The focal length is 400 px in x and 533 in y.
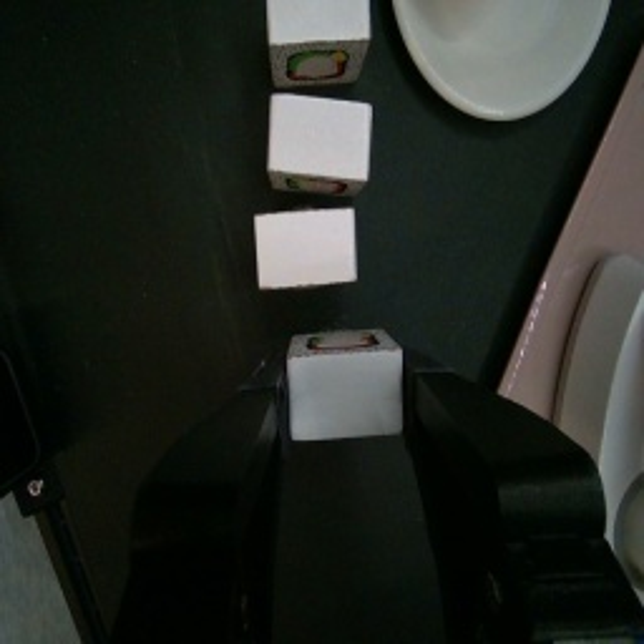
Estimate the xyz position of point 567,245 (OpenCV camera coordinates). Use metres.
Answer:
(0.117, -0.027, 0.189)

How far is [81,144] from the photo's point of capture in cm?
17.5

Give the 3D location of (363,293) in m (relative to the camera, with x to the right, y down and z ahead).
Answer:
(0.019, -0.010, 0.188)

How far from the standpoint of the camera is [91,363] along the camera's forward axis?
0.18 meters

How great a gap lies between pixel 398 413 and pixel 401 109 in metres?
0.12

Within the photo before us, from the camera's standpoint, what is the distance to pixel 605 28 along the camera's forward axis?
19.2 centimetres

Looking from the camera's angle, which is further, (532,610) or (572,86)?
(572,86)

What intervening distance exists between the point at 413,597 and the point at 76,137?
0.23 metres

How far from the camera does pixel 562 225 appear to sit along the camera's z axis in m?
0.19

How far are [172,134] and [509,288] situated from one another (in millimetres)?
168

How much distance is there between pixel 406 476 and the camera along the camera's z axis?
0.19 m

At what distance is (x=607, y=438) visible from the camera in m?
0.17

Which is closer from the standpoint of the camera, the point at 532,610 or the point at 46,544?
the point at 532,610

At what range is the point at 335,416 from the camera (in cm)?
12.3

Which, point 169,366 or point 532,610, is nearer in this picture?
point 532,610

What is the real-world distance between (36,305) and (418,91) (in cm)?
19.0

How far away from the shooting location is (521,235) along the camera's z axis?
0.19 metres

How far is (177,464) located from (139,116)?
14.3 cm

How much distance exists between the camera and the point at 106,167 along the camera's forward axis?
17.6 cm

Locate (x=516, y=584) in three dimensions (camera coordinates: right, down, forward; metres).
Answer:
(0.033, 0.034, 0.067)

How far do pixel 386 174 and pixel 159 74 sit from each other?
0.11m
